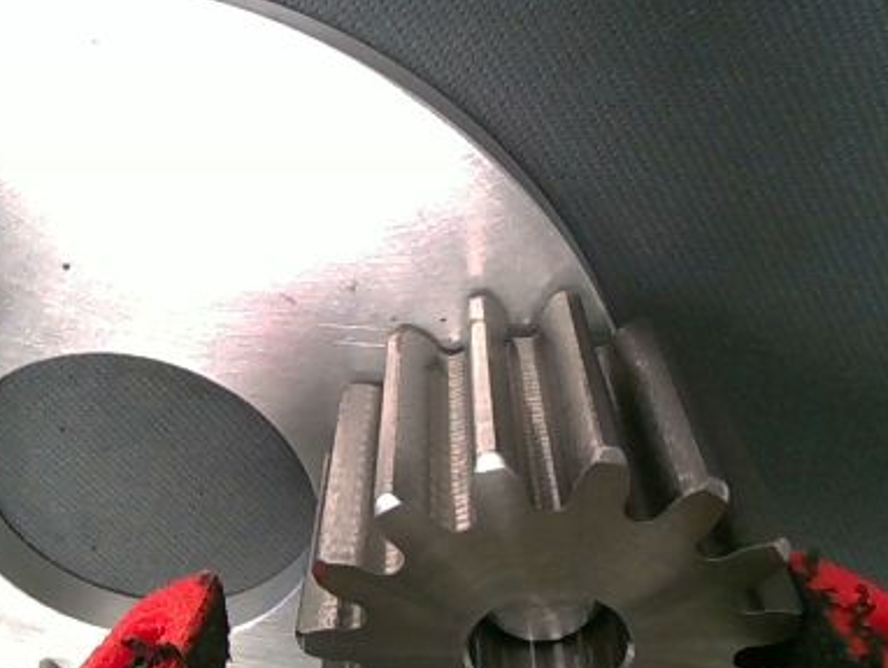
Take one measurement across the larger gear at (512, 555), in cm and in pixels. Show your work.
Physical size: about 4.1 cm
Endpoints: (302, 646), (708, 472)
Apparent size = sqrt((708 - 302)^2 + (646 - 472)^2) = 442 px
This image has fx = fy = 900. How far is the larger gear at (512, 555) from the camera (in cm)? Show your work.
Depth = focal length * physical size / apparent size = 900 * 4.1 / 442 = 8.3 cm
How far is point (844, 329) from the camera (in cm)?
11.6
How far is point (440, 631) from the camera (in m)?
0.084
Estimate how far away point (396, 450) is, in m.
0.083
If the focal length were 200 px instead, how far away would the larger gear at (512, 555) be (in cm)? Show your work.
Depth = focal length * physical size / apparent size = 200 * 4.1 / 442 = 1.9 cm
